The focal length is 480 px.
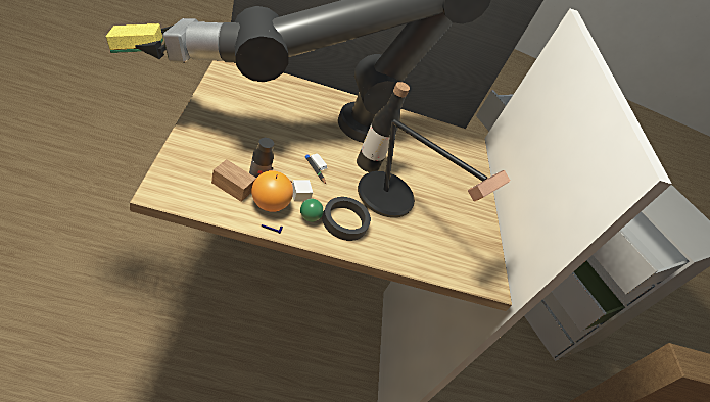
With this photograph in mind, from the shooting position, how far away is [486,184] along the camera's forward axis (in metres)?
0.878

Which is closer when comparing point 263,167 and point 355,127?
point 263,167

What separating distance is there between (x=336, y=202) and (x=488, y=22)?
723 millimetres

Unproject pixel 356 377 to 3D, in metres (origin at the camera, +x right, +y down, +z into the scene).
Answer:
(0.003, 0.637, 1.770)

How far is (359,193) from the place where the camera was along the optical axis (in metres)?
1.083

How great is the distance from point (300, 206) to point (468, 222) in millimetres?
408

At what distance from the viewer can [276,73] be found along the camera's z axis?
0.929m

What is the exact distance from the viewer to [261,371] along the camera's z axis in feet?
5.492

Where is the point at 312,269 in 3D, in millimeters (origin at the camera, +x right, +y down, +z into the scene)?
(-179, 287, 2017)

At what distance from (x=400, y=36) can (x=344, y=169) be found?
12.82 inches

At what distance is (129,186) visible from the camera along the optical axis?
2011mm

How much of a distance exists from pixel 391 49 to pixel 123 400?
51.61 inches

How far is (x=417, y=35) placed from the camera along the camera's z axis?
41.28 inches

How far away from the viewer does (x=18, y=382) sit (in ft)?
4.679

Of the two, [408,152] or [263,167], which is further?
[408,152]

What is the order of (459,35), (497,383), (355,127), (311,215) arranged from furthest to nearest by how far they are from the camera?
(497,383) → (459,35) → (355,127) → (311,215)

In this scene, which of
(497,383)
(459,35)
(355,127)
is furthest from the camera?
(497,383)

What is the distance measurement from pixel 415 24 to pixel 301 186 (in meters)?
0.427

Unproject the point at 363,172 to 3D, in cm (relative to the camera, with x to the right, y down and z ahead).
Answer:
(1.9, -6.7, 114.6)

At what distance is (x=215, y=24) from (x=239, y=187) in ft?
1.040

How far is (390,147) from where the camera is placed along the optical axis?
1.040 metres

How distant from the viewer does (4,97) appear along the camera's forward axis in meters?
2.119
